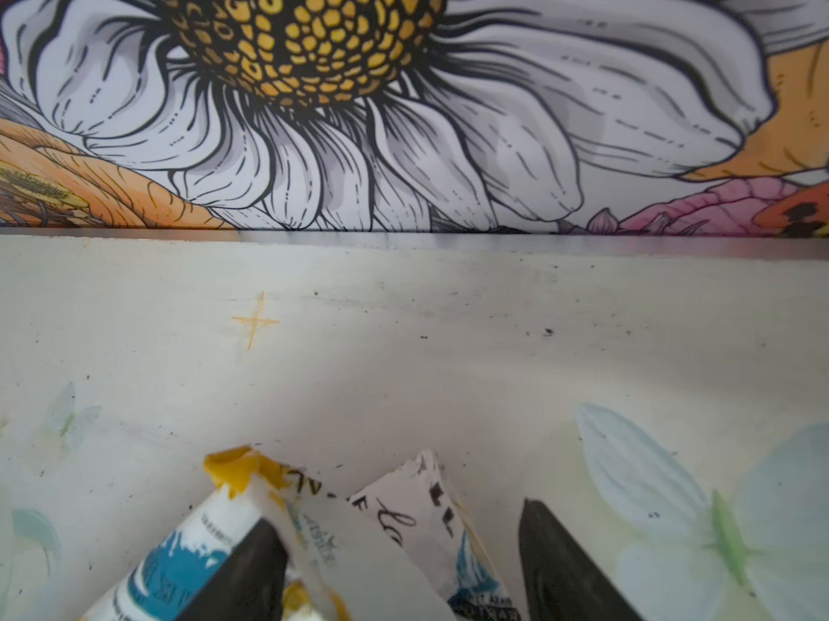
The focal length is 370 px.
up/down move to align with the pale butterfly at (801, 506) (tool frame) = Down: 1.6 in
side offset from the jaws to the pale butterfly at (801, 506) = Right: 6.1 in
